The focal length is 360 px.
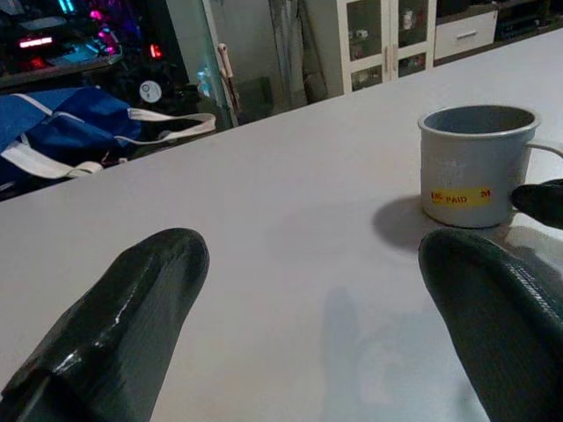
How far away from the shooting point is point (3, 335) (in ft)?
0.863

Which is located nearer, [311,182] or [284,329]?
[284,329]

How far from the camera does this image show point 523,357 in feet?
0.210

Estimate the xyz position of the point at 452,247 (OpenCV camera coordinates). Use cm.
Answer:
(4.1, 0.9, 8.8)

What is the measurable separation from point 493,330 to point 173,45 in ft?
3.466

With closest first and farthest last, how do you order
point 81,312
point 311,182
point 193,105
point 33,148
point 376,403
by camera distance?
1. point 81,312
2. point 376,403
3. point 311,182
4. point 33,148
5. point 193,105

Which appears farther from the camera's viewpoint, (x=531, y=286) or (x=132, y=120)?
(x=132, y=120)

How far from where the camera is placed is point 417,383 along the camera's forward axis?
7.25 inches

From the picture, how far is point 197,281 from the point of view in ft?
0.323

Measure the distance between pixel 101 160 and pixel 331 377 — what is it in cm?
59.8

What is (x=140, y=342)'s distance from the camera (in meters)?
0.065

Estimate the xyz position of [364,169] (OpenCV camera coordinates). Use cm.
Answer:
(8.8, -4.5, 40.3)

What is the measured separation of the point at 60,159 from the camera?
63.9cm

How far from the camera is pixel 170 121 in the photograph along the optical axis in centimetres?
73.9

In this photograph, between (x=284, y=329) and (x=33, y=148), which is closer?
(x=284, y=329)

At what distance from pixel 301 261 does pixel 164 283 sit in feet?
0.706

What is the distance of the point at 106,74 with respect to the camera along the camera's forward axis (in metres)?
0.817

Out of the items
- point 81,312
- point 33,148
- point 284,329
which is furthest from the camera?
point 33,148

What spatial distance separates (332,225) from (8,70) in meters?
0.924

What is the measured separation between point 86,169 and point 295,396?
0.509 m

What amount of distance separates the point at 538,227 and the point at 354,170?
0.605 feet

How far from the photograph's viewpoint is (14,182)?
0.583m

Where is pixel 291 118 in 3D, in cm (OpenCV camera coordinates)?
(1.0, -15.8, 62.3)
